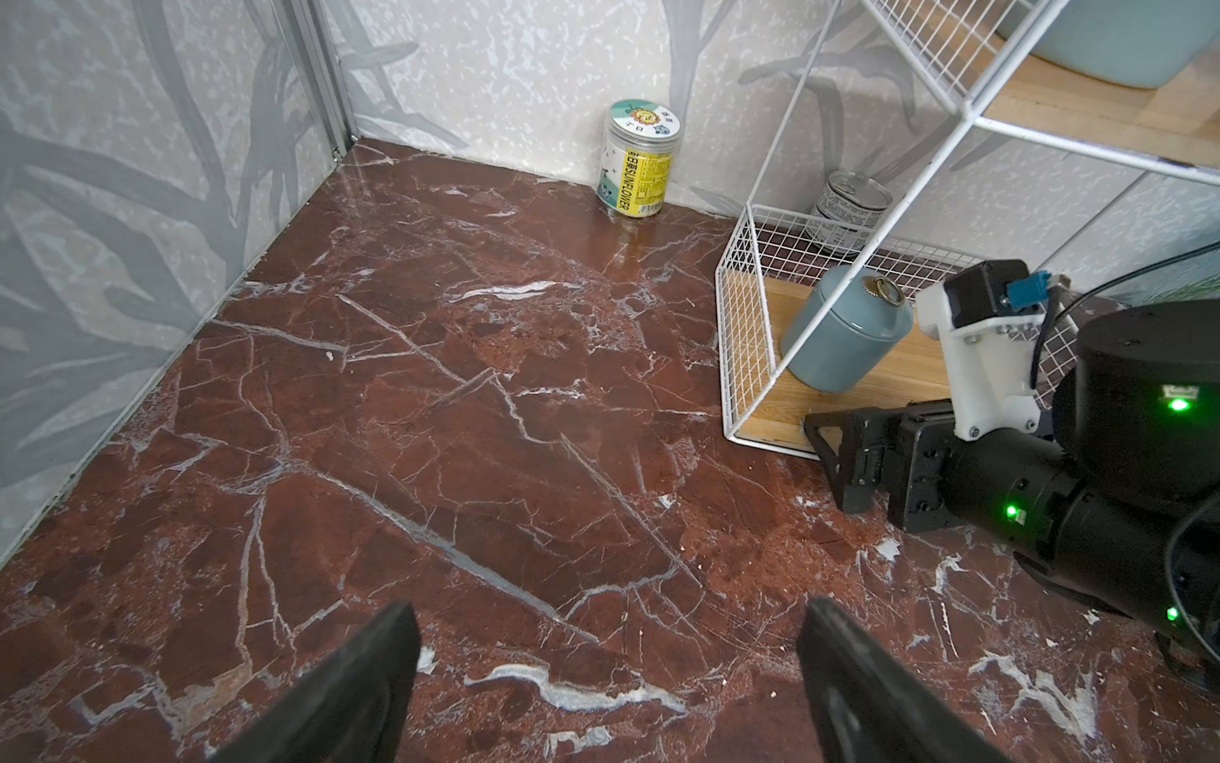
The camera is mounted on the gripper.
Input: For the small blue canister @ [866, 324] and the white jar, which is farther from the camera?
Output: white jar
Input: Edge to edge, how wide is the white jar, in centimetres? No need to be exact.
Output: 7
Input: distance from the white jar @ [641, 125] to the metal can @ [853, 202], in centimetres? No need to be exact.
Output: 25
